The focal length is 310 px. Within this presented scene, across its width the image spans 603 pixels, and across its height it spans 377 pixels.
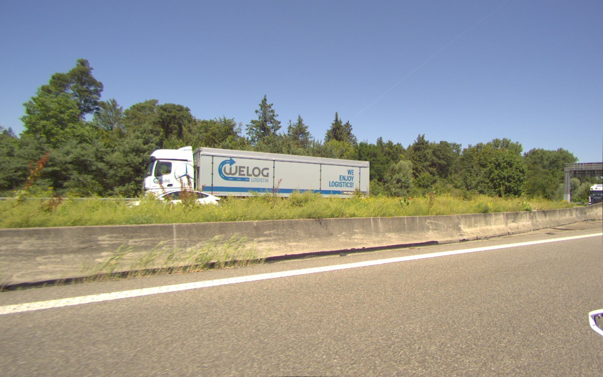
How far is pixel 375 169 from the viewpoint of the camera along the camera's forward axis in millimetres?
26139

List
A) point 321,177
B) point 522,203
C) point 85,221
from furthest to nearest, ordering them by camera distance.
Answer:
point 321,177 > point 522,203 > point 85,221

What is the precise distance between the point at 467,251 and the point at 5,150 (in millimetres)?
41156

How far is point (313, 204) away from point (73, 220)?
4.81 metres

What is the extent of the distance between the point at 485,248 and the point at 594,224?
11845 mm

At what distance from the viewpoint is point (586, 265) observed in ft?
21.3

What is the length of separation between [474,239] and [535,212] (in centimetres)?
780

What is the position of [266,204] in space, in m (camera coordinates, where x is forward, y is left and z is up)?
(8.92, 1.06, -0.38)

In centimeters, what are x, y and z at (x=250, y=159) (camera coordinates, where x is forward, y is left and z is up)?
(2038, 349, 199)

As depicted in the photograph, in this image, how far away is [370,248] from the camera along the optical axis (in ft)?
25.9

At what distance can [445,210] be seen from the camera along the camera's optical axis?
10.4 meters

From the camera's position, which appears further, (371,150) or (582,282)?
(371,150)

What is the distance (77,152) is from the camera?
33.1 m

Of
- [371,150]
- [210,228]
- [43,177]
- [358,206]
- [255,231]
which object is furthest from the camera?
[371,150]

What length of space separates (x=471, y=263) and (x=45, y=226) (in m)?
7.73

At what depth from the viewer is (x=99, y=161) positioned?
111 ft

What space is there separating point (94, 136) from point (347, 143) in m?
50.8

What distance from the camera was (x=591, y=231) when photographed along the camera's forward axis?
12.5 meters

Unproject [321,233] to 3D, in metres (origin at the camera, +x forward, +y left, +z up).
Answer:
(7.51, -0.43, -1.00)

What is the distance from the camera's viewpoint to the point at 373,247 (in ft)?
26.3

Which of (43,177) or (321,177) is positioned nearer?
(321,177)

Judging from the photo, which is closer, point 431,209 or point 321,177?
point 431,209

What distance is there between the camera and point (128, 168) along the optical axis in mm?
34637
